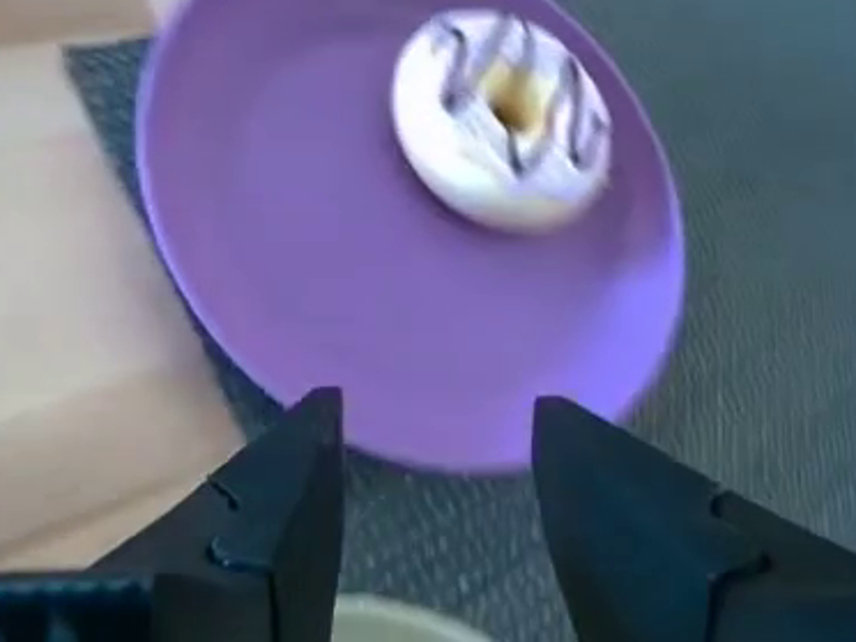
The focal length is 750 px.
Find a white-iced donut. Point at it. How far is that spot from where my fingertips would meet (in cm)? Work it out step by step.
Where the fingertips would meet: at (450, 425), depth ≈ 11.0 cm
White-iced donut: at (495, 95), depth ≈ 25.5 cm
Ahead = object depth − fingertip depth = 25.5 − 11.0 = 14.5 cm
Right of the fingertips ≈ 2.9 cm
Down from the fingertips ≈ -8.7 cm
Straight-line distance = √(ahead² + right² + down²) = √(14.5² + 2.9² + (-8.7)²) = 17.2 cm
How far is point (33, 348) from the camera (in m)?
0.20
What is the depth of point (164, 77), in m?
0.22
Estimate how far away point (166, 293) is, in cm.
22.2
